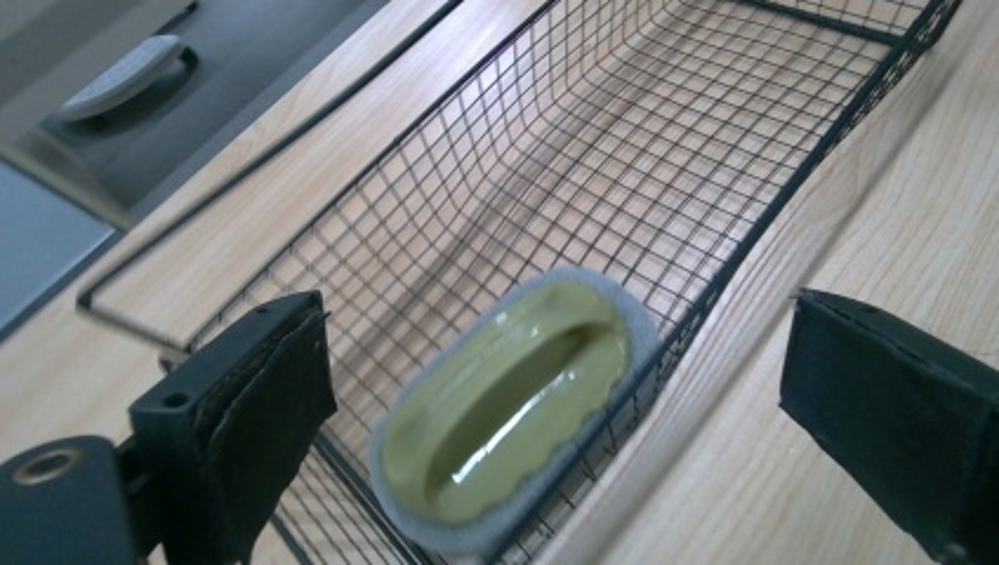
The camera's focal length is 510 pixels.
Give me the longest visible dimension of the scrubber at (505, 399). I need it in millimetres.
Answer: 133mm
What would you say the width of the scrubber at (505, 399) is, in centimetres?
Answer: 6.6cm
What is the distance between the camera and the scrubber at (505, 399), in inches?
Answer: 7.7in
